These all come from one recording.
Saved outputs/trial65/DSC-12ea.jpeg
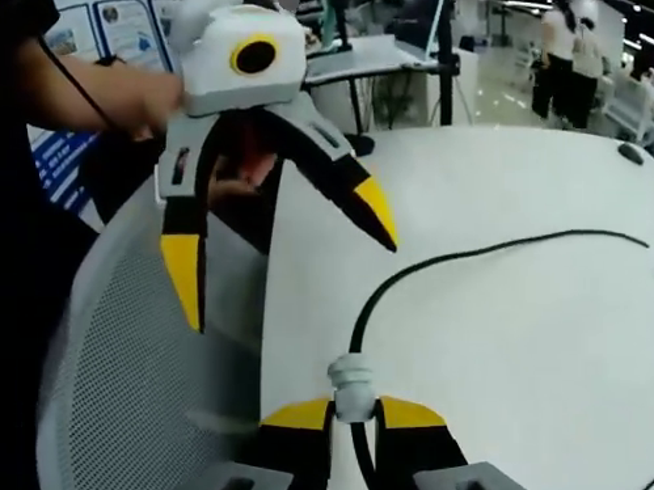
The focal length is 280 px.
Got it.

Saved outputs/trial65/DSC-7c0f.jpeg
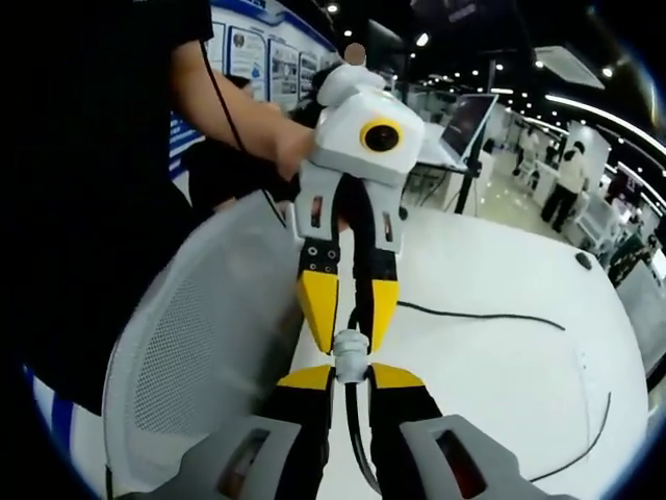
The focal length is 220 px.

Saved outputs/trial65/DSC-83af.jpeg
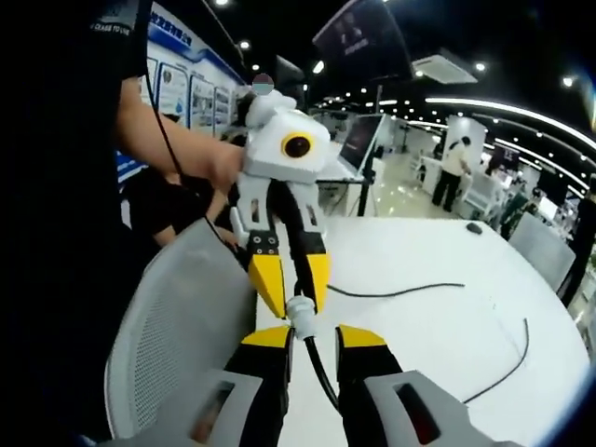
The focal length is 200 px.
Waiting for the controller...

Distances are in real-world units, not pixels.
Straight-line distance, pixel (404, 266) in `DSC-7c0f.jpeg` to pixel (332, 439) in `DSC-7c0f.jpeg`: thirty-three centimetres.
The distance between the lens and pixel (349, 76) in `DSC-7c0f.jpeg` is eleven centimetres.
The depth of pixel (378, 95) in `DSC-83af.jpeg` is fifty-eight centimetres.
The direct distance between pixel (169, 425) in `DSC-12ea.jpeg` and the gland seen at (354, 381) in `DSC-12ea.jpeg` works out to twenty centimetres.
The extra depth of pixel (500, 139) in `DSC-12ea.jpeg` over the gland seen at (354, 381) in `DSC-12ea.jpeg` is thirty-six centimetres.
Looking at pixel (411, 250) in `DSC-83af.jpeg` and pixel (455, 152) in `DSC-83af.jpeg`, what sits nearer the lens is pixel (411, 250) in `DSC-83af.jpeg`.
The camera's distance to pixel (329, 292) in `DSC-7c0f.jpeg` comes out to thirteen centimetres.
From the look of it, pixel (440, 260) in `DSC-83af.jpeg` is fifty-one centimetres from the camera.
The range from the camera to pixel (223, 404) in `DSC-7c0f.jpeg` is twenty centimetres.
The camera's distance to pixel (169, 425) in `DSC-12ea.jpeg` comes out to eighteen centimetres.
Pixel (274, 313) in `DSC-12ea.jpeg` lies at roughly twenty-nine centimetres from the camera.
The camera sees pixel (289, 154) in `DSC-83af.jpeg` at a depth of sixteen centimetres.
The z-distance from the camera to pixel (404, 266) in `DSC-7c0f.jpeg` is forty-two centimetres.
